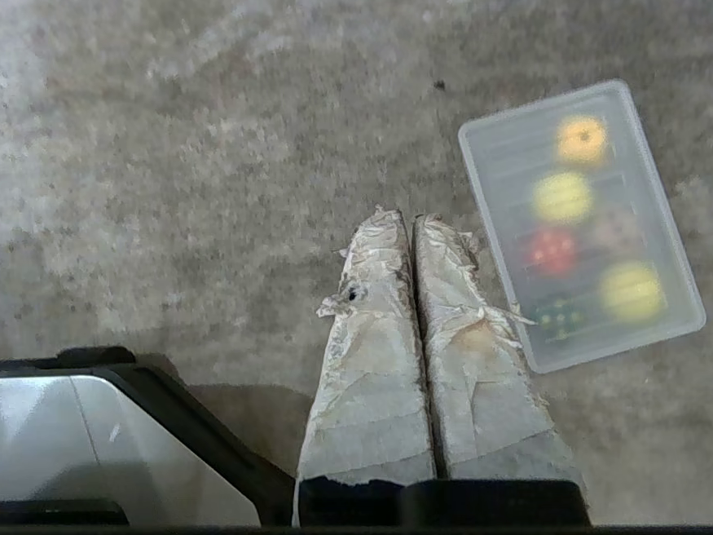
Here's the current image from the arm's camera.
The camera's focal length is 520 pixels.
Turn the image a quarter turn anticlockwise: which of the red die at (551, 251) or the yellow die at (581, 139) is then nearer the left-hand edge?
Answer:
the yellow die
Which side of centre, left or right, is the only one the box at (483, 178) is absent from?
Answer:
left
Suppose the photo fades out column by column, beginning on the right. Is the yellow die at (581, 139) gone before the middle of the picture?
Answer:
yes
Is the box at (483, 178) more or less of a hazard to an arm working on the right side of the view than to one on the left?
Answer:
more
